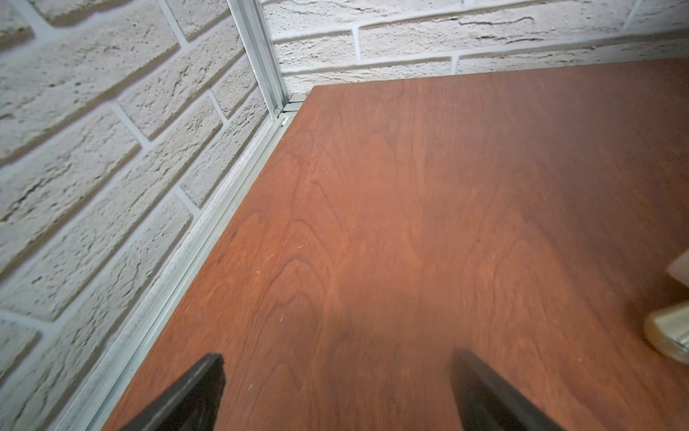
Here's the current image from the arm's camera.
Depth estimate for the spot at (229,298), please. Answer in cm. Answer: 19.7
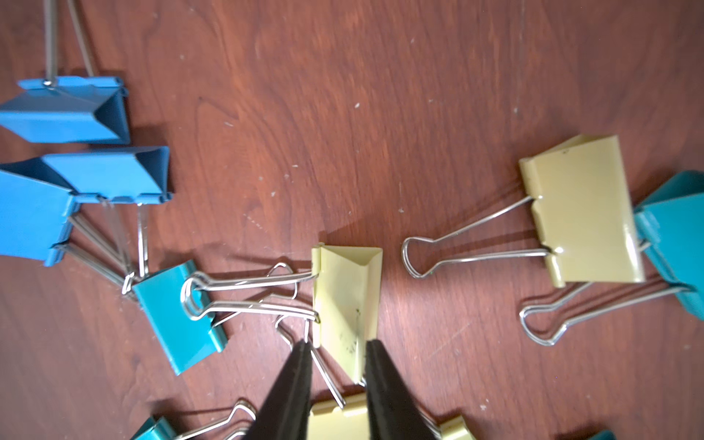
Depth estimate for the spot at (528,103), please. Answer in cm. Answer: 10.0
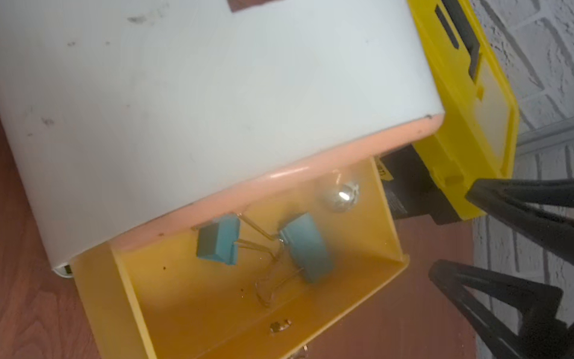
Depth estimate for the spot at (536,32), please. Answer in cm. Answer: 68.1
